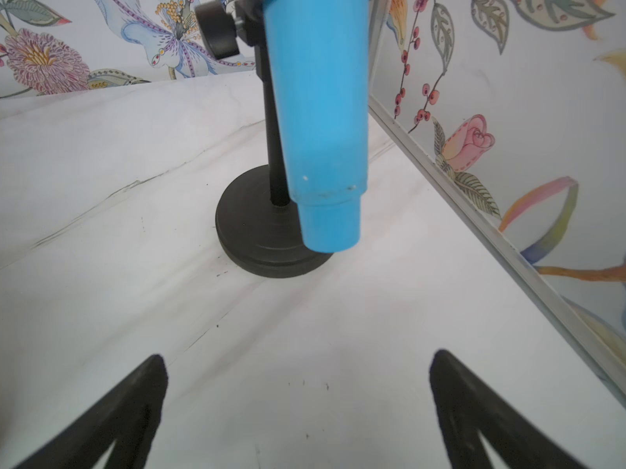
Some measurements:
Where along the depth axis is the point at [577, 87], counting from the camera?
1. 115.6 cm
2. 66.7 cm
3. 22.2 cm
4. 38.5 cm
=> 3
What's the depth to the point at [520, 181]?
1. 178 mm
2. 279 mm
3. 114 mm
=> 2
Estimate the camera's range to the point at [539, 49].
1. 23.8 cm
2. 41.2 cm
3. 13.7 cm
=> 1
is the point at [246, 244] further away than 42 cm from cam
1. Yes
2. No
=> 2
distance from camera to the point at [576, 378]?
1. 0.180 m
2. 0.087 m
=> 1
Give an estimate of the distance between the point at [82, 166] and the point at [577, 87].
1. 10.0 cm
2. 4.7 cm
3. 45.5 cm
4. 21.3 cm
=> 3
